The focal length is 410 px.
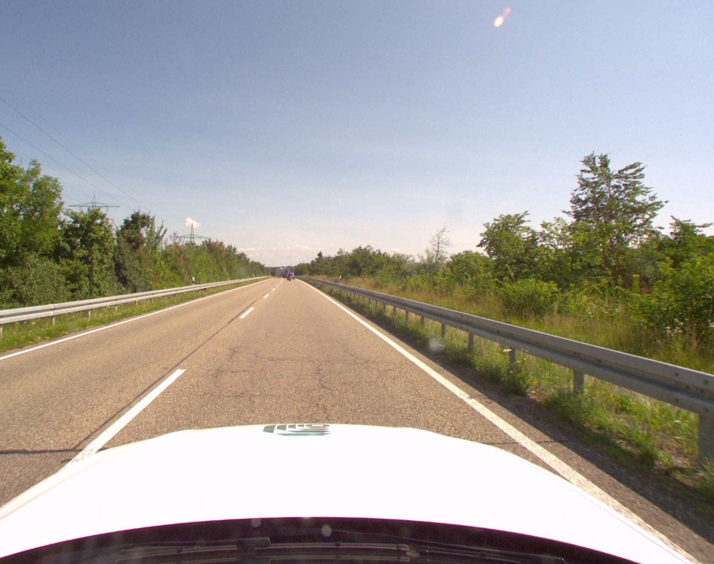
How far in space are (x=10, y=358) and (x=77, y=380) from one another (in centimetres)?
279

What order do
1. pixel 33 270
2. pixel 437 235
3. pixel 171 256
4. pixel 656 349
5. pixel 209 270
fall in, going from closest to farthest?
pixel 656 349 < pixel 33 270 < pixel 171 256 < pixel 437 235 < pixel 209 270

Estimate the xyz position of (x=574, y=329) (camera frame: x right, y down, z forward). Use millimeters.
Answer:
(5040, 1108, 10807)

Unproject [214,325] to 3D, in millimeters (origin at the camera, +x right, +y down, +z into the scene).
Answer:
(-4227, 1267, 11485)

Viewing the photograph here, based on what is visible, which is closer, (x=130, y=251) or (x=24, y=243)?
(x=24, y=243)

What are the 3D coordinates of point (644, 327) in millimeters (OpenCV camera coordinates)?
(5775, 906, 9570)

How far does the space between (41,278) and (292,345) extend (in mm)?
12724

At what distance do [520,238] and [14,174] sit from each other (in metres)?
21.9

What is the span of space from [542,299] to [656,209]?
9592 mm

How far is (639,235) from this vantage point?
1901 cm

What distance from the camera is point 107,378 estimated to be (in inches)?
219

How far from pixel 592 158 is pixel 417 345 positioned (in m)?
17.3

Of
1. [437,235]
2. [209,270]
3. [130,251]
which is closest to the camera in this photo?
[130,251]

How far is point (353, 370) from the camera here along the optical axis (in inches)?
251

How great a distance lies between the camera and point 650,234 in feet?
59.2

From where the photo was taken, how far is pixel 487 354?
22.7 feet

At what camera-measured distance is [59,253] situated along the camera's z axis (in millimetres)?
18426

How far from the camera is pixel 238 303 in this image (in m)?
20.0

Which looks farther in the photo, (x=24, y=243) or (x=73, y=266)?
(x=73, y=266)

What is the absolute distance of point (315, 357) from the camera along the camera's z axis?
23.5 ft

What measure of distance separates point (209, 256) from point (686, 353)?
4957cm

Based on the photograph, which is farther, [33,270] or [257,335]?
[33,270]

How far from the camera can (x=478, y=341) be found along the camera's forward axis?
25.1ft
